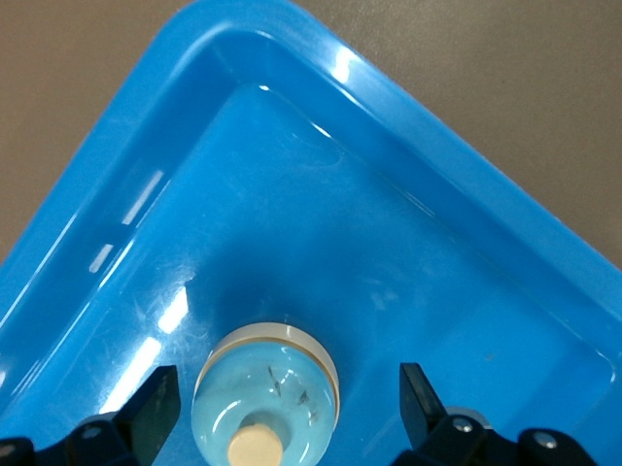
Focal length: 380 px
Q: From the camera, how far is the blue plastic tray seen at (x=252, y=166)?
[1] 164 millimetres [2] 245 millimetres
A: 1
